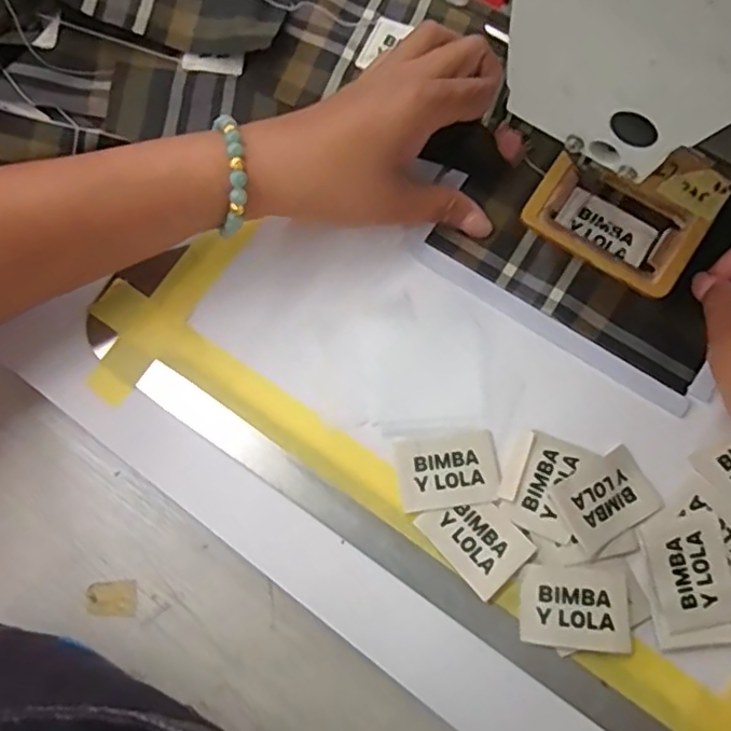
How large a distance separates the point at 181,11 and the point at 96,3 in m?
0.04

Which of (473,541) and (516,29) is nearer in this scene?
(516,29)

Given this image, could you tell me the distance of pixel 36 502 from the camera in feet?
1.16

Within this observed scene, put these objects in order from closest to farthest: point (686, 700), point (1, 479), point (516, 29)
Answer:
1. point (516, 29)
2. point (686, 700)
3. point (1, 479)

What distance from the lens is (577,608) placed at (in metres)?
0.29

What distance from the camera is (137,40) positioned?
36.4cm

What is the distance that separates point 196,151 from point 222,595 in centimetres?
21.8

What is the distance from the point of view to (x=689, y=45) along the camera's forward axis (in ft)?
0.62

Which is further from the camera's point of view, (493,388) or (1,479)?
(1,479)

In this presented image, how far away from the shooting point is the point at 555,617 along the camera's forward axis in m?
0.29

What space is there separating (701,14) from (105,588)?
34.7 cm

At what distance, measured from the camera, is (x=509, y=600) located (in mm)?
303

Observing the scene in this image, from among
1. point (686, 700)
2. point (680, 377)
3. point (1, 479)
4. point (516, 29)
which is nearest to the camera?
point (516, 29)

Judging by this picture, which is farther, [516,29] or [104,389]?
[104,389]

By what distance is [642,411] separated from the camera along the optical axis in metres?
0.32

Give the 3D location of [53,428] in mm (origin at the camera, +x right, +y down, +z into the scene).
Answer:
(-176, 36, 363)

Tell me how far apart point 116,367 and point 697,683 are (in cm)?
31.6

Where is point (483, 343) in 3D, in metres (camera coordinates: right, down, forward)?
(0.060, -0.011, 0.328)

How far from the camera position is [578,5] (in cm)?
20.2

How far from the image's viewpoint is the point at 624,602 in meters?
0.29

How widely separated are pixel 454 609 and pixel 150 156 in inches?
9.78

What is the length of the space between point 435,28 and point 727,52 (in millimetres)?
182

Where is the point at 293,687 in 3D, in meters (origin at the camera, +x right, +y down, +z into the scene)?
(-0.035, 0.157, 0.315)
